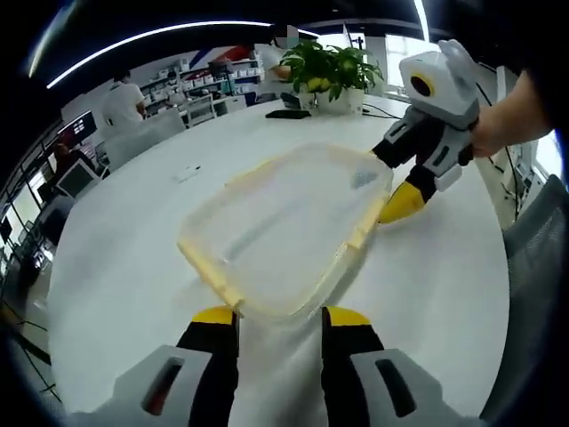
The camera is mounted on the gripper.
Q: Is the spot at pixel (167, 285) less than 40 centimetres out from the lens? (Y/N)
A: Y.
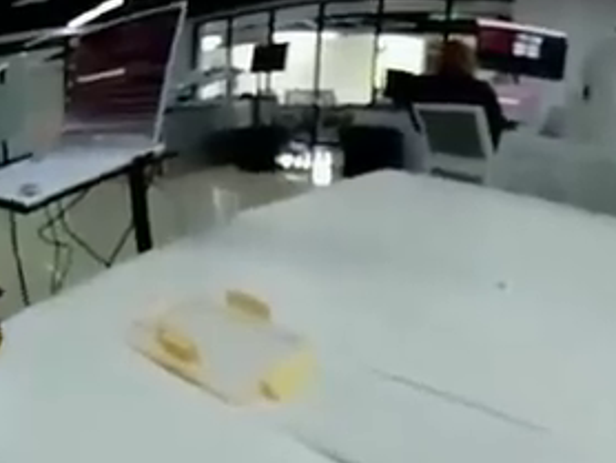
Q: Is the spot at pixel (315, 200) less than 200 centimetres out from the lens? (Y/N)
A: Y.
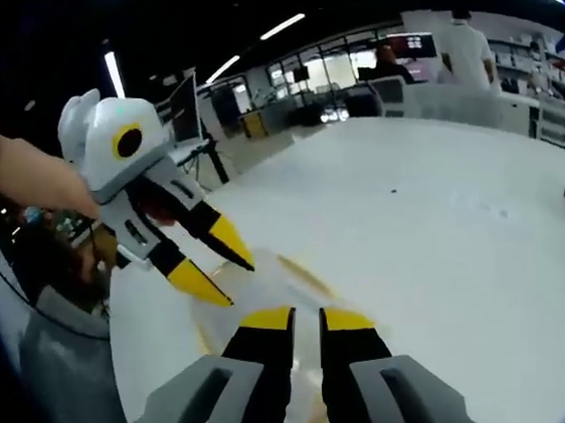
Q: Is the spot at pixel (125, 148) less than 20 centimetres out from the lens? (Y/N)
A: Y.
